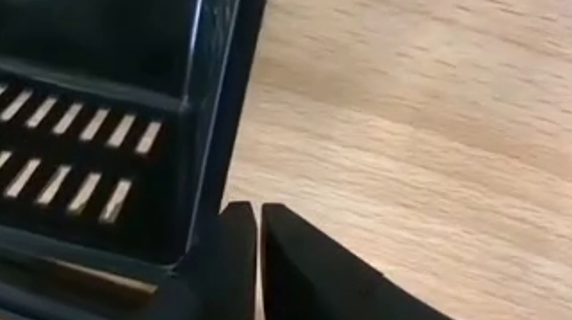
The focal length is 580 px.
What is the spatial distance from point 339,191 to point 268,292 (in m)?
0.107

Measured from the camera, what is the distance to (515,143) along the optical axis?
0.617 ft

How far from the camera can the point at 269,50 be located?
0.594 feet

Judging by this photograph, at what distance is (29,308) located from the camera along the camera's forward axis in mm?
233

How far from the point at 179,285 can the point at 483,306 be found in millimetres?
166

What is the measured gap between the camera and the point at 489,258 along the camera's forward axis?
20.5 cm

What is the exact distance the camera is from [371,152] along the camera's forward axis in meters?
0.192

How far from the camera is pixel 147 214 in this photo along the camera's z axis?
0.159 meters

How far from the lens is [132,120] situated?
0.194 metres

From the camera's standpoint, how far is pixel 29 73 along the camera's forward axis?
0.194 metres

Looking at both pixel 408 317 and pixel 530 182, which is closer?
pixel 408 317

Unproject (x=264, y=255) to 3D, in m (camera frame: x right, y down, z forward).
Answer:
(-0.004, 0.015, 0.093)

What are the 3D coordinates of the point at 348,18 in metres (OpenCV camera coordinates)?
(0.018, -0.043, 0.175)

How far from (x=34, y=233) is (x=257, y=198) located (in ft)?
0.263

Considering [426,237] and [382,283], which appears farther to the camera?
[426,237]

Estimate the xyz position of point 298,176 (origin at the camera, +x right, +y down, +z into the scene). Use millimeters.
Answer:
(3, 6, 198)

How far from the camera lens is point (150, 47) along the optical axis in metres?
0.190

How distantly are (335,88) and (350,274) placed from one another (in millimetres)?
114

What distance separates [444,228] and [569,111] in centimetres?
5.2

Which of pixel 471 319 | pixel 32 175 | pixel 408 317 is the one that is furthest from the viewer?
pixel 471 319

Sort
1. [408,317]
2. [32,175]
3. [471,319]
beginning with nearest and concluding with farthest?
[408,317] < [32,175] < [471,319]

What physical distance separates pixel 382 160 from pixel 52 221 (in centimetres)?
10.4

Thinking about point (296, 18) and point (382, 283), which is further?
point (296, 18)
